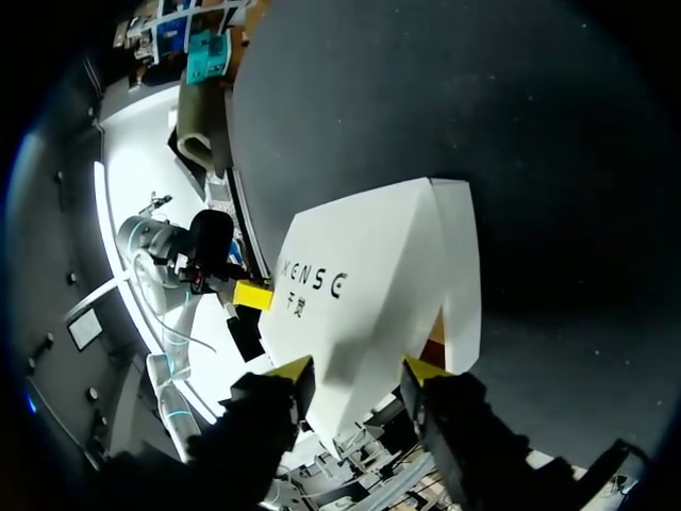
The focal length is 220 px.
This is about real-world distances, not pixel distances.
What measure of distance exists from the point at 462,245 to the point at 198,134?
1904 millimetres

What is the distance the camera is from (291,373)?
3.44 inches

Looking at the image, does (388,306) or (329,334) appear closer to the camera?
(388,306)

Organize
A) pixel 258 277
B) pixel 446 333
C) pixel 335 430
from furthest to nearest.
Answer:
1. pixel 258 277
2. pixel 446 333
3. pixel 335 430

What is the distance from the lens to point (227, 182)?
1104 millimetres

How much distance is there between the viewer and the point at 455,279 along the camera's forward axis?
0.121 meters

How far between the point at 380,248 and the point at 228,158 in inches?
75.20

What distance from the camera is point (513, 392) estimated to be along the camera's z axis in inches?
5.31

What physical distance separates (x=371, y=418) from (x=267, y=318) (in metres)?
1.612

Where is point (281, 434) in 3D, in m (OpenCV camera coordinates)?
(-0.026, 0.056, 0.059)

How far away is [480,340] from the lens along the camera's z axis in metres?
0.154

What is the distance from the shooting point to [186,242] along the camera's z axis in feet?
0.767

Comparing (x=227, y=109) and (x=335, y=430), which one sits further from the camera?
(x=227, y=109)

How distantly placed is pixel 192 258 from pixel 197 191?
2.858 meters

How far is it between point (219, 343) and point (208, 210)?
10.375ft

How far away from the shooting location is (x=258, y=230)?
663 mm

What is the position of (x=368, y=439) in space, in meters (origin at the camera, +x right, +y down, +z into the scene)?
(0.257, 3.179, 3.385)

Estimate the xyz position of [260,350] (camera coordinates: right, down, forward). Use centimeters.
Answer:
(-133.0, 110.1, 279.2)

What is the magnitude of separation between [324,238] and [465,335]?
12.7cm

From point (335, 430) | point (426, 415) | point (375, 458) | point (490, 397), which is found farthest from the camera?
point (375, 458)

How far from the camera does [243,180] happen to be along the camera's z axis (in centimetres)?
63.7

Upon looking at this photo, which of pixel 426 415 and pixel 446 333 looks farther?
pixel 446 333

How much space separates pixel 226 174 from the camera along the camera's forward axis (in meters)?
1.071
